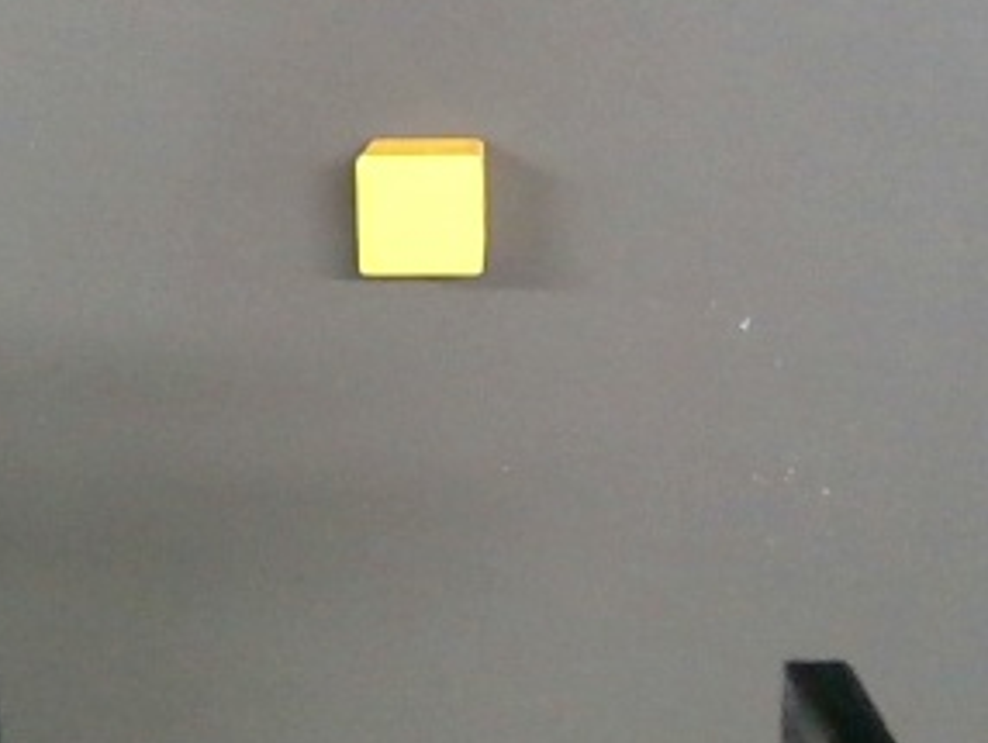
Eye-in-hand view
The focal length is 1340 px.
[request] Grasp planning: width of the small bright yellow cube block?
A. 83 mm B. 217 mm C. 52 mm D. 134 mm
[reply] C
